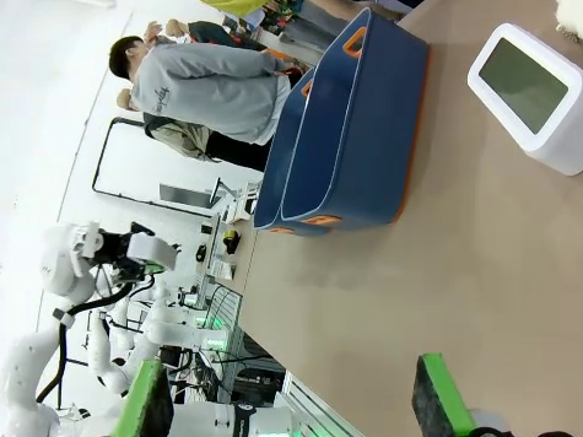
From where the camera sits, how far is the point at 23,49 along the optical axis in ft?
13.374

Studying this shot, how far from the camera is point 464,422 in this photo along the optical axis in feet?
0.307

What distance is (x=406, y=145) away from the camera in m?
0.512

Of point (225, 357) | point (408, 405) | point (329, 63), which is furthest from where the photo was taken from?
point (225, 357)

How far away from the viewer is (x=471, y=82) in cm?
35.0

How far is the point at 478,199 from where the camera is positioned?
0.379 metres

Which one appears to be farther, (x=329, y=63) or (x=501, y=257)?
(x=329, y=63)

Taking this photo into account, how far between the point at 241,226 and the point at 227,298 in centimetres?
41.9

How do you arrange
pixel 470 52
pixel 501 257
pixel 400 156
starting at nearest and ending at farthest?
pixel 501 257 → pixel 470 52 → pixel 400 156

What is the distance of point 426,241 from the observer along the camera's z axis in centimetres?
44.1

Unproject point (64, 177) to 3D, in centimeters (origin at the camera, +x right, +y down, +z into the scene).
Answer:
(-246.1, -46.6, 437.6)

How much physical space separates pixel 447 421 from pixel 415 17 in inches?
25.22

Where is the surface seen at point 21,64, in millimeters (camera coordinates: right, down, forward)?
(-3003, -1723, 4086)

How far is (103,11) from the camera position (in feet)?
14.303

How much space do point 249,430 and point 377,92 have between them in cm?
84.2

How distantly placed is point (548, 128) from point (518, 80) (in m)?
0.064

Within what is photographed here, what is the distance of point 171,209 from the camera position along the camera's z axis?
16.061ft

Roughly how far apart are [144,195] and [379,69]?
182.89 inches

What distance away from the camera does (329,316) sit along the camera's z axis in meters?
0.633

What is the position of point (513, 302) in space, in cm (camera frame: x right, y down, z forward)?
(16.8, 6.3, 30.3)

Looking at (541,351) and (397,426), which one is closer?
(541,351)

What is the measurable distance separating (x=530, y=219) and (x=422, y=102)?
26.2 centimetres

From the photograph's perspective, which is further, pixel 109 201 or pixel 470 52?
pixel 109 201
